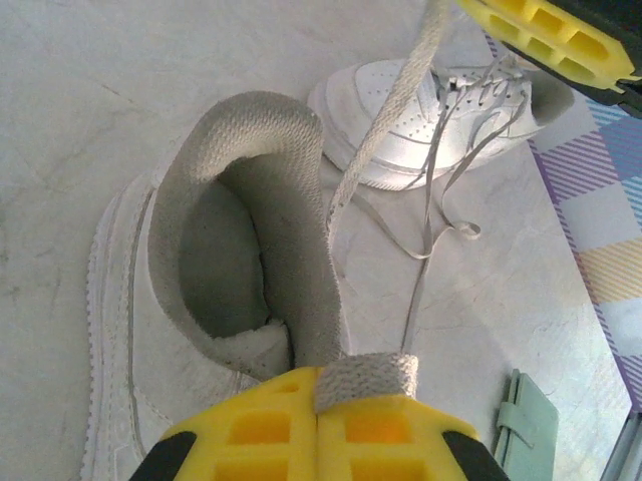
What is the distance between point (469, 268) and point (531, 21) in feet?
1.064

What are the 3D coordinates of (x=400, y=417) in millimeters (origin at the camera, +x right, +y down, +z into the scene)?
(15, 32, 70)

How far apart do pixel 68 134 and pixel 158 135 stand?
4.6 cm

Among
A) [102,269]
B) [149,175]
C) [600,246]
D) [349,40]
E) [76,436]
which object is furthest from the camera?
[600,246]

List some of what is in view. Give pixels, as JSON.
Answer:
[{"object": "lace", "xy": [366, 379]}]

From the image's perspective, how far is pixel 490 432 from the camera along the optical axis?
33.7 centimetres

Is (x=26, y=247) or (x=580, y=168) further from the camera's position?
(x=580, y=168)

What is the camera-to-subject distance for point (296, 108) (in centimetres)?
13.2

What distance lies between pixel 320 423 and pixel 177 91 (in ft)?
0.764

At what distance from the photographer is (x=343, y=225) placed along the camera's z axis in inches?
11.79

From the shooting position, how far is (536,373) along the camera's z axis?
1.368ft

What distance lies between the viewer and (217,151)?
0.408ft

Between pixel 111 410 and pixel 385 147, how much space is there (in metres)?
0.240

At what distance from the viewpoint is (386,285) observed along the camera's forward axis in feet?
1.020

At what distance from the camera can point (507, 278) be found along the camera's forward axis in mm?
437

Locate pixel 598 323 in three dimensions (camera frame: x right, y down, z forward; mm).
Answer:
(413, 119, 568)

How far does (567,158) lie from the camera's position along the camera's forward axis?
0.632 metres

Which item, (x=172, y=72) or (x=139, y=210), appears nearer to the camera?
(x=139, y=210)
